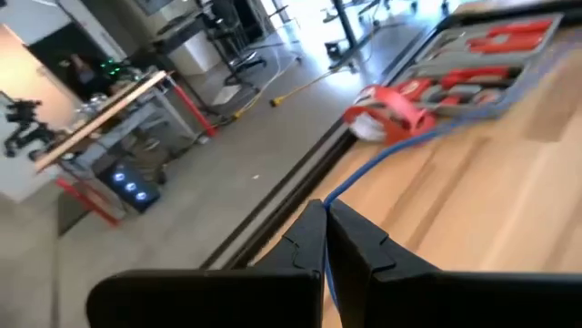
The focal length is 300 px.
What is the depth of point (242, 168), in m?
2.370
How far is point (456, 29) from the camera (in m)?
0.622
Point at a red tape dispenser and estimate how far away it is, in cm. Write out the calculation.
Position in the image: (383, 117)
Edge pixels: (374, 140), (404, 97)
Apparent span = sqrt((404 - 374)**2 + (140 - 97)**2) = 52 px
Actual span ~ 8.6 cm
Depth = focal length * actual span / apparent span = 300 * 8.6 / 52 = 49.6 cm
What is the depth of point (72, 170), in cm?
255.2
